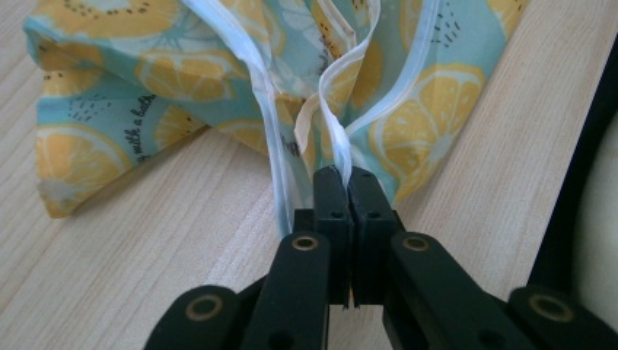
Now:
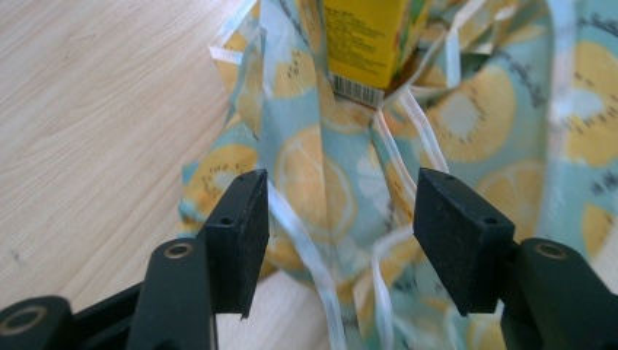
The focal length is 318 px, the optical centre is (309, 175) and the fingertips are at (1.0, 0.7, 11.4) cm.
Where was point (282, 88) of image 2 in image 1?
out of view
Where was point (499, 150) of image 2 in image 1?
out of view
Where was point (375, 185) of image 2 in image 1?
[302, 20]
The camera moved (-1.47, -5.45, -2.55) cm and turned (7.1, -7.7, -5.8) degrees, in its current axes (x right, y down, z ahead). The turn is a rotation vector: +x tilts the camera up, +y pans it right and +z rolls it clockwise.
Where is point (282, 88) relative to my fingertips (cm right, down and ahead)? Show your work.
In image 1: out of view, so can't triangulate
Depth by eye ≈ 14.1 cm
Right of the camera = (x - centre x) × depth / focal length = (282 - 309) × 14.1 / 318 = -1.2 cm
Down from the camera = (y - centre y) × depth / focal length = (88 - 175) × 14.1 / 318 = -3.9 cm
From the fingertips = (right, down, depth) - fingertips = (-1.2, -3.9, 14.1) - (1.0, 0.7, 11.4) = (-2.2, -4.6, 2.7) cm
Between the fingers? no
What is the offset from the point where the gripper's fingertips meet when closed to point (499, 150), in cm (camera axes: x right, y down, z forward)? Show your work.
In image 1: out of view, so can't triangulate
Depth by eye ≈ 13.6 cm
Right of the camera = (x - centre x) × depth / focal length = (499 - 309) × 13.6 / 318 = 8.1 cm
Down from the camera = (y - centre y) × depth / focal length = (150 - 175) × 13.6 / 318 = -1.1 cm
From the fingertips = (right, down, depth) - fingertips = (8.1, -1.1, 13.6) - (1.0, 0.7, 11.4) = (7.1, -1.8, 2.2) cm
Between the fingers? no
